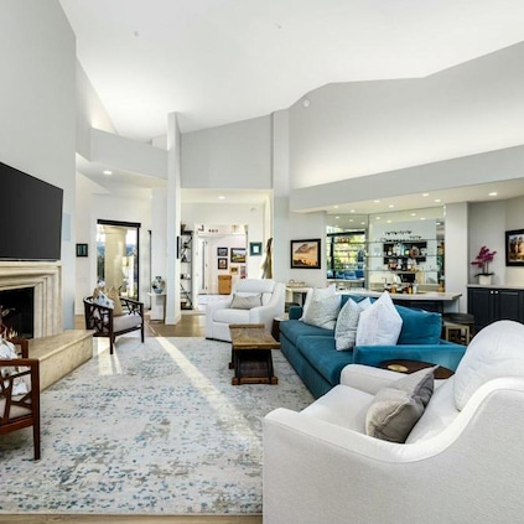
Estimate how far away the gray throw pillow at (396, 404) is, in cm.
144.4
